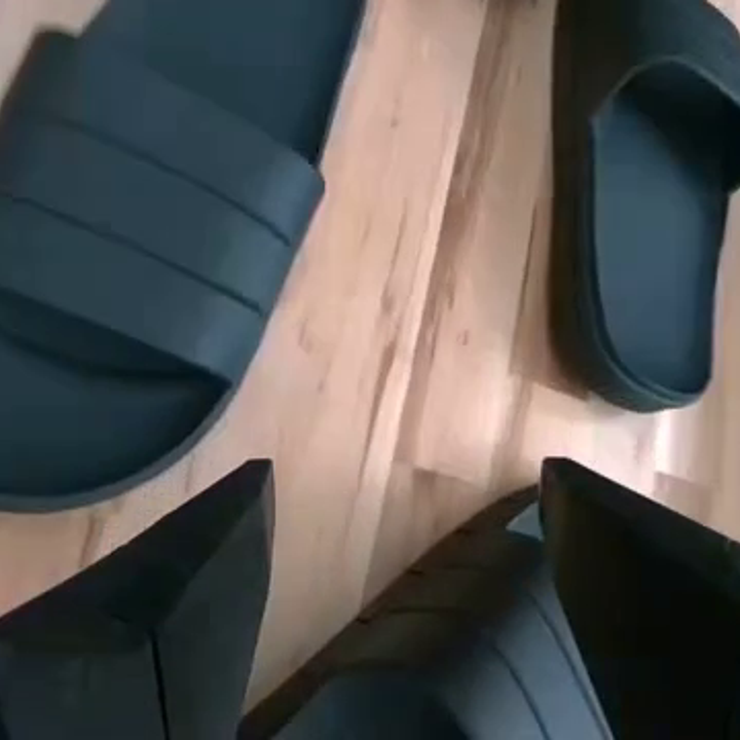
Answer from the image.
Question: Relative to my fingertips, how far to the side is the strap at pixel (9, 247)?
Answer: 9.6 centimeters left

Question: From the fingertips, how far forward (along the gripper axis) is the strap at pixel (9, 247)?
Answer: 6.7 centimeters

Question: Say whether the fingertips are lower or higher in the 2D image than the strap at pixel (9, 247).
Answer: lower

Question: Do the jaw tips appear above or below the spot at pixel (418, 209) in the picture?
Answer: below

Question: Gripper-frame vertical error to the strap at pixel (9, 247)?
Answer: 2.7 centimeters up

